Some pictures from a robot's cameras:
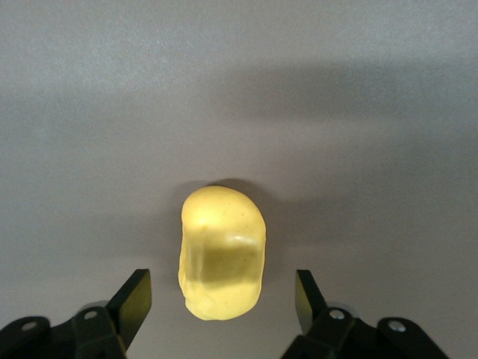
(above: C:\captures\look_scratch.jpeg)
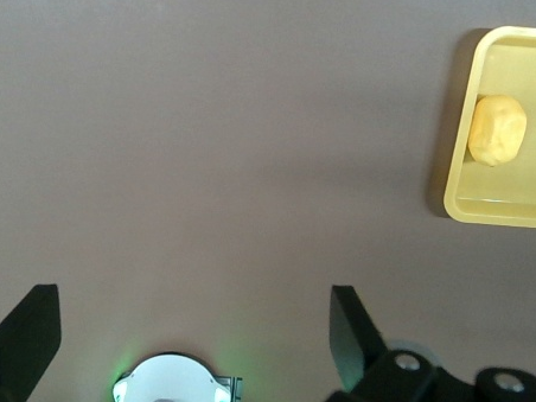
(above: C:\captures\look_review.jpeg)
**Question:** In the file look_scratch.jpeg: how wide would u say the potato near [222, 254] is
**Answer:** 5.3 cm.

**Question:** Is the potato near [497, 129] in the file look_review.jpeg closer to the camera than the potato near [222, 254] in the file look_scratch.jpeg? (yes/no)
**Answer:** No.

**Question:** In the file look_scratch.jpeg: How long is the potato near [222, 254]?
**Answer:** 8.2 cm.

